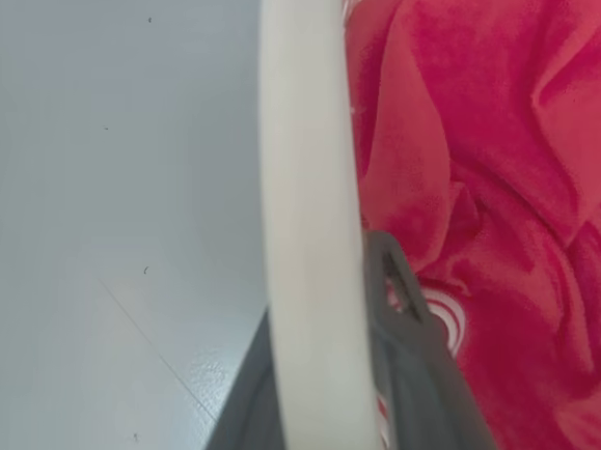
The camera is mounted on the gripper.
### Determine whether the point at (x=400, y=189) is positioned farther from the camera than the point at (x=57, y=140). (Y/N)
N

### Which would the camera see as farther away: the point at (x=541, y=376) or the point at (x=0, y=189)?
the point at (x=0, y=189)

### Is the camera closer to the point at (x=96, y=86) than to the point at (x=586, y=366)? (Y/N)
N

### Checking: how far is the point at (x=69, y=9) from my camera right now in centimetres?
around 23.3 centimeters

